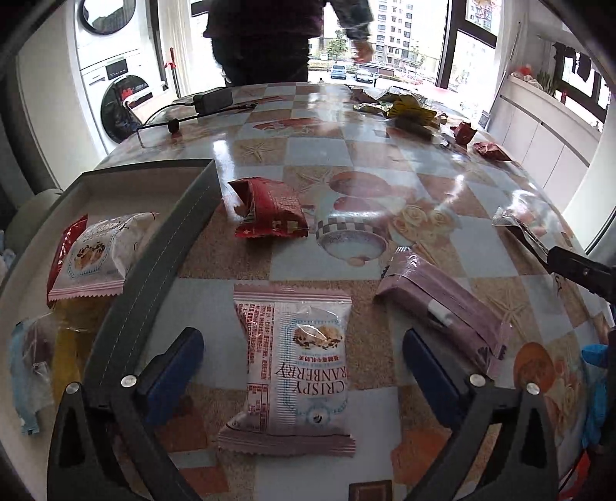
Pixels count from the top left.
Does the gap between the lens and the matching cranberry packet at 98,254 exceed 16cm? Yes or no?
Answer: No
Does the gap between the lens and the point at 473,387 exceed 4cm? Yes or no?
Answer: Yes
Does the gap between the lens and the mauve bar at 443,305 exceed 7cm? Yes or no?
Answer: Yes
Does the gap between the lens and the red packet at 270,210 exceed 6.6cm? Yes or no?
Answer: Yes
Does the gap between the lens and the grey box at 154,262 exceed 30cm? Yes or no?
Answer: No
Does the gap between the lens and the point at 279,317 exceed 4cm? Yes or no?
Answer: Yes
